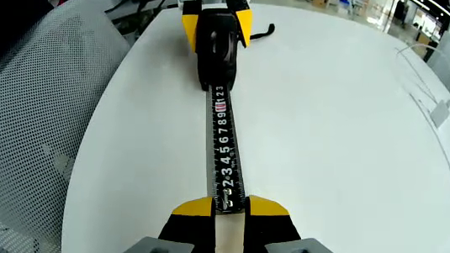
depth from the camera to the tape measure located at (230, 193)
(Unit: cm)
12.0 cm
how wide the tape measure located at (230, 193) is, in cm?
2.1 cm
